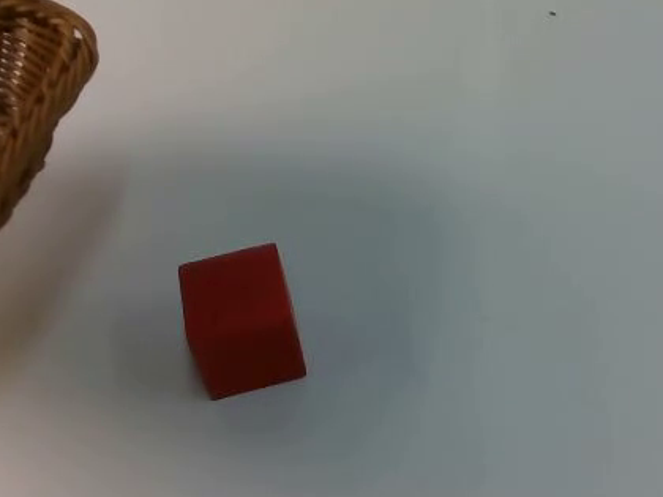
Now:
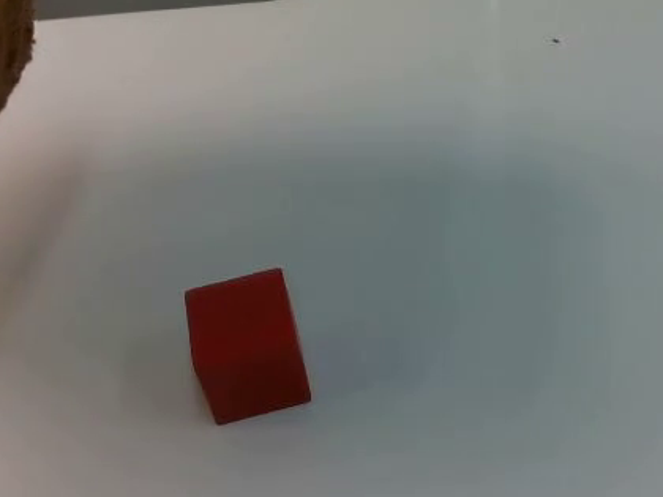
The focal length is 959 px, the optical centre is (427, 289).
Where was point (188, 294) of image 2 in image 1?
[182, 268]
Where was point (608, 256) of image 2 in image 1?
[603, 232]
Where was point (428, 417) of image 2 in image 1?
[422, 392]
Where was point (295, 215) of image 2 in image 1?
[290, 189]
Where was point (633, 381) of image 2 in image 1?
[628, 356]
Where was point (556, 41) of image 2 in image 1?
[553, 14]
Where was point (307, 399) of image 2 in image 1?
[302, 375]
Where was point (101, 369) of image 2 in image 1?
[95, 344]
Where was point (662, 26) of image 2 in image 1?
out of view
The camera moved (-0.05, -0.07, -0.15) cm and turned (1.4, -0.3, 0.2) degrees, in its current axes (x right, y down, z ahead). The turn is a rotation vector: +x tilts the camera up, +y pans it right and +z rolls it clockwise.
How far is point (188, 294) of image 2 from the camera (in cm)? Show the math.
Match in image 1: (182, 268)
Lens distortion: small
With the camera's turn undone = (182, 268) rotated by (-1.4, 0.3, -0.2) degrees = (187, 292)
Parallax in y = 292 - 294 = -2 px, too small to triangulate
Depth by eye ~ 46.9 cm
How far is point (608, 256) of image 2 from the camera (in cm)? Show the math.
Match in image 1: (603, 232)
Lens distortion: small
With the camera's turn undone = (603, 232) rotated by (-1.4, 0.3, -0.2) degrees = (608, 255)
Parallax in y = 255 - 256 = -1 px, too small to triangulate
Depth by eye ~ 53.8 cm
